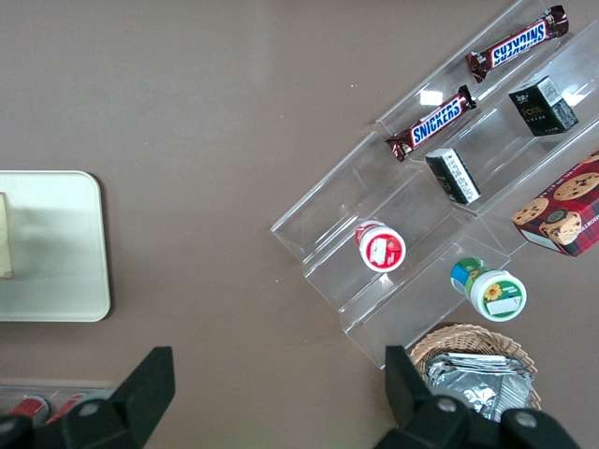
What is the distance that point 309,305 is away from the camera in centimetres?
63.9

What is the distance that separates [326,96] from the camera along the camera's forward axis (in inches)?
22.94

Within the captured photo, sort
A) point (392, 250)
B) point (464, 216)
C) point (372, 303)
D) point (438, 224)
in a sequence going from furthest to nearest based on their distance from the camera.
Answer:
point (438, 224)
point (464, 216)
point (372, 303)
point (392, 250)

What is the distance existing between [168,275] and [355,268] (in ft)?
1.035

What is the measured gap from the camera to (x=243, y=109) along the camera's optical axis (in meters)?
0.587

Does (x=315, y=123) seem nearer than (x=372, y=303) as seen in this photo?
No

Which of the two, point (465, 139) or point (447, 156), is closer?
point (447, 156)

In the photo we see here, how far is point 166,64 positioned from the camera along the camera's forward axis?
0.577 meters

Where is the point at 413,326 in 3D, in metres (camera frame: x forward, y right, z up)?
(0.540, 0.157, -0.153)

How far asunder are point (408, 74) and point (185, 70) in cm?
34.5

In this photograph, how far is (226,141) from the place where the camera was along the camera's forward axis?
0.596 metres

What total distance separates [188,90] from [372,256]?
1.296 ft

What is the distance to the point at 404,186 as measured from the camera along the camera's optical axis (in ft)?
1.970

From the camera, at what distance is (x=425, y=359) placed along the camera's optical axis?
611mm

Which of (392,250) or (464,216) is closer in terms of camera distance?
(392,250)

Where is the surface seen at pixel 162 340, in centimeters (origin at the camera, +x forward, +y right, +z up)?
(65.2, -25.0, -20.7)

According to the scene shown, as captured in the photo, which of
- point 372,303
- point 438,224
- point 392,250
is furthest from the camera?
point 438,224

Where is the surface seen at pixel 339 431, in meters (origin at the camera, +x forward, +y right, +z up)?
(0.677, 0.062, -0.382)

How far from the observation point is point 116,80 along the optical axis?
58.3 centimetres

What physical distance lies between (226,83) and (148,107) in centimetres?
12.9

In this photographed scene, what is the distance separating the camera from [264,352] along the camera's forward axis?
0.653 m

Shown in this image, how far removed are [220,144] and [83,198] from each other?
24.3cm

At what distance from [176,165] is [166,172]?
21mm
